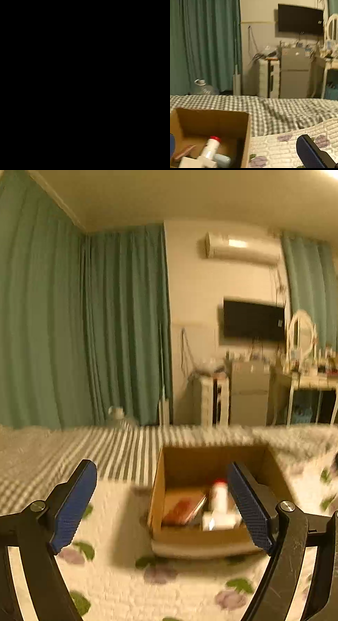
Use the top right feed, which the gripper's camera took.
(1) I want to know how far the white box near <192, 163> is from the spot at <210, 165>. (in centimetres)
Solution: About 4.6 centimetres.
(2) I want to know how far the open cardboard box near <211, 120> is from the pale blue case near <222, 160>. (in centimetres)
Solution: About 12.1 centimetres.
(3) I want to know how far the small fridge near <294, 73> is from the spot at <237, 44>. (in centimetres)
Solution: About 93.8 centimetres.
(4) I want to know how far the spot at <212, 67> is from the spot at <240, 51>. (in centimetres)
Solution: About 52.2 centimetres.
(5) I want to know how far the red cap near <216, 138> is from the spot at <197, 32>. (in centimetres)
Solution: About 210.0 centimetres.
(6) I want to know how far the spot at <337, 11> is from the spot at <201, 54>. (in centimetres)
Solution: About 232.3 centimetres.
